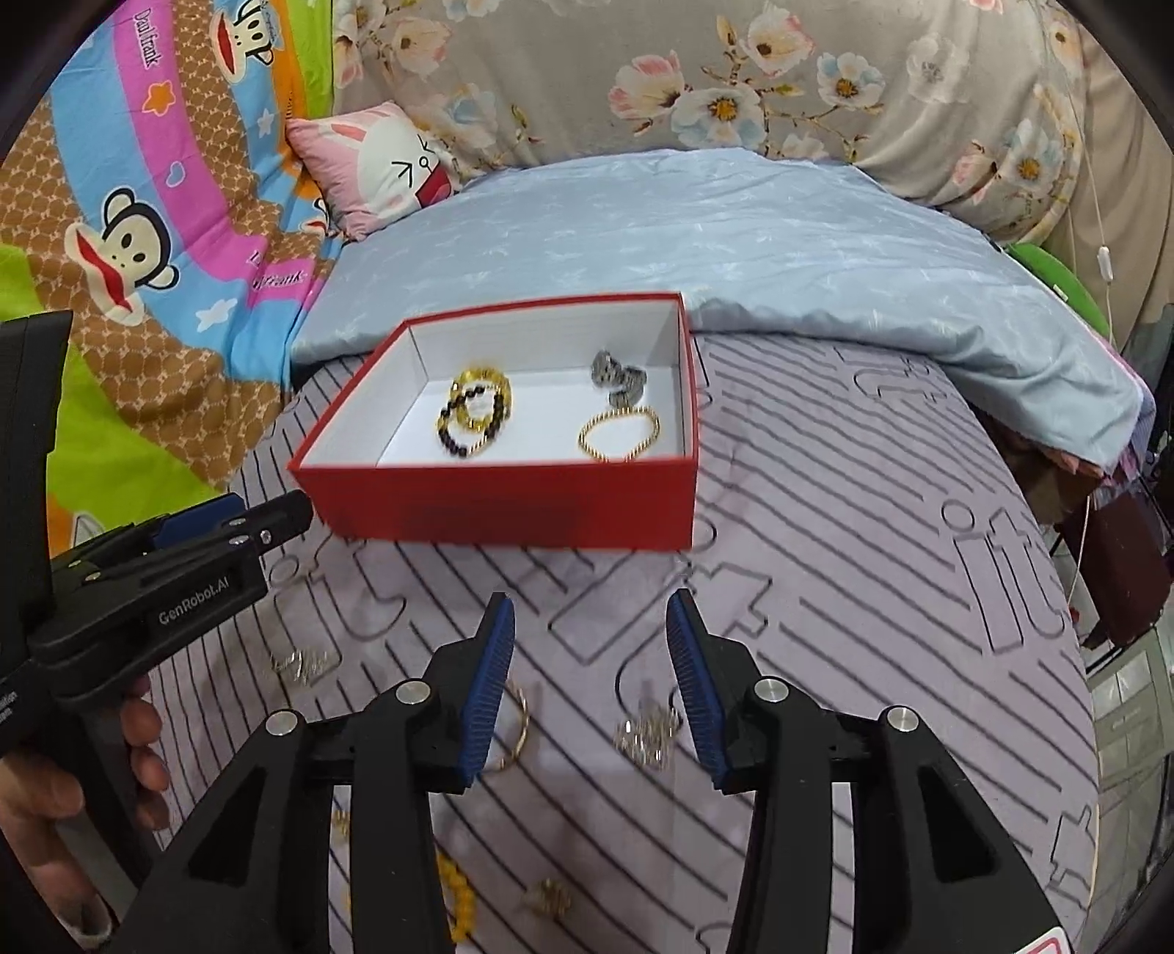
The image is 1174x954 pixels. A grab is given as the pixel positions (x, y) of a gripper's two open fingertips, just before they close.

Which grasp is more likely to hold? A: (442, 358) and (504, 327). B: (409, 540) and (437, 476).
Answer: B

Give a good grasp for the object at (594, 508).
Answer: [[664, 404], [715, 402]]

